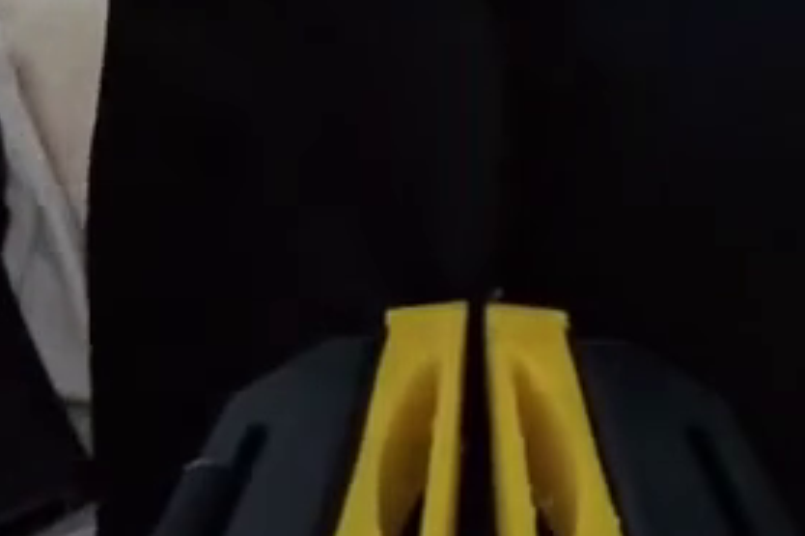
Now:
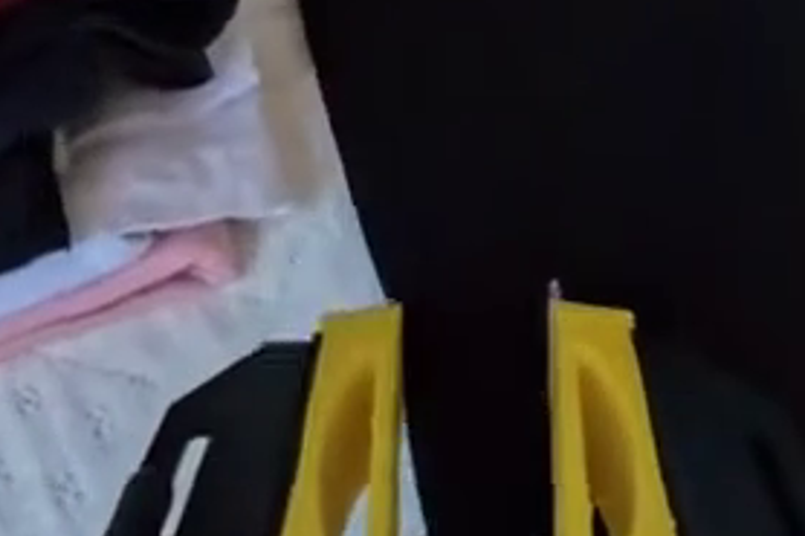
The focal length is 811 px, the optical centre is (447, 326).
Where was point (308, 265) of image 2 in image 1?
out of view
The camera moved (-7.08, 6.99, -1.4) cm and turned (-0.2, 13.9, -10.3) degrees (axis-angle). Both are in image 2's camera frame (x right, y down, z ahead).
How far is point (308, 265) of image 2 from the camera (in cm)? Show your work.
Same point in image 1: out of view, so can't triangulate
Depth by eye: about 17.9 cm
